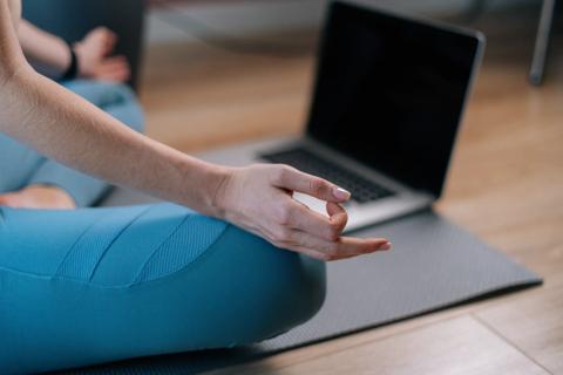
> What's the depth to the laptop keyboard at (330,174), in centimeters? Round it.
210 centimeters
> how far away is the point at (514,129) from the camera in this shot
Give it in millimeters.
2443 millimeters
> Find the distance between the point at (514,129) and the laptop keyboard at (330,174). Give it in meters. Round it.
0.53 meters
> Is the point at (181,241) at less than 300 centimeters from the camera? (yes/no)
Yes
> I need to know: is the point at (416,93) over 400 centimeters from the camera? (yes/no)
No
